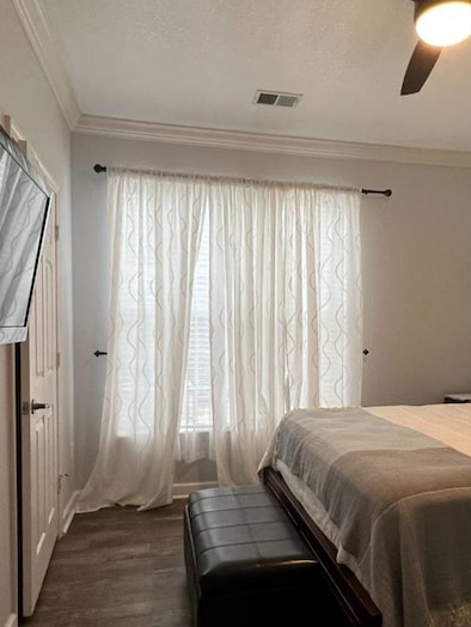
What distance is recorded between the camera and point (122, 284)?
12.4 feet

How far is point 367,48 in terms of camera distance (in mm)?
2715

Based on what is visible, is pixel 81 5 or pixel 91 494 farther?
pixel 91 494

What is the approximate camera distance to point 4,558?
2.01m

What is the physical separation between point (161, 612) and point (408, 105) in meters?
3.53

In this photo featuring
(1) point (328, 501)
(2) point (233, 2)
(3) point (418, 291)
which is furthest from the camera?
(3) point (418, 291)

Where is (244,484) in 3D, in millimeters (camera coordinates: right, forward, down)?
(81, 3796, 1396)

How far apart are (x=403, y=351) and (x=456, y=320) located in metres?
0.60

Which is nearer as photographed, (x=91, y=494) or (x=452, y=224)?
(x=91, y=494)

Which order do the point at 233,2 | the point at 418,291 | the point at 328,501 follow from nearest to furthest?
the point at 328,501
the point at 233,2
the point at 418,291

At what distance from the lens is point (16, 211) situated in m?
1.69

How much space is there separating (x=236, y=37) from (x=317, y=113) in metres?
1.08

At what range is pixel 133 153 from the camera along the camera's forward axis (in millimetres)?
3933

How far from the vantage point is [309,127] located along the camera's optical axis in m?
3.84

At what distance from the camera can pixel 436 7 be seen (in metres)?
1.96

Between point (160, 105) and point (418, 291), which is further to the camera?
point (418, 291)

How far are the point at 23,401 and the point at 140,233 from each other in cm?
184

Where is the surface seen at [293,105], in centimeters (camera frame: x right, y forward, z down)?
(42, 348, -145)

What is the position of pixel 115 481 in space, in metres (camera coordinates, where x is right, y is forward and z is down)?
(-0.93, 3.71, 1.32)

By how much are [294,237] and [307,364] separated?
1058 millimetres

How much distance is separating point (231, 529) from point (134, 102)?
115 inches

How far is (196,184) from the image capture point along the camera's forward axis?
3876 mm

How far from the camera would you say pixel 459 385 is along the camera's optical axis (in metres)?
4.32
